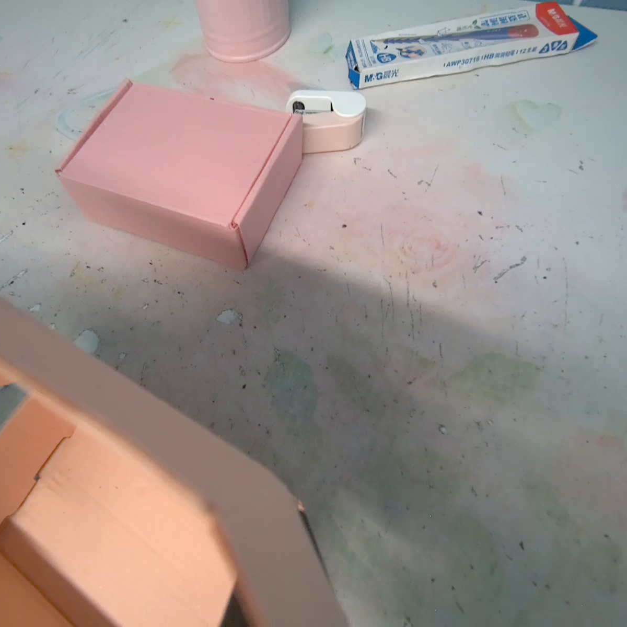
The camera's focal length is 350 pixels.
Operator: If the photo were rotated 180 degrees, which side would the pink paper box near column 179, row 168 end up on, right or left?
Robot: right
Operator: Of right or left, which half of the picture lacks the pink paper box near column 179, row 168?
Robot: right
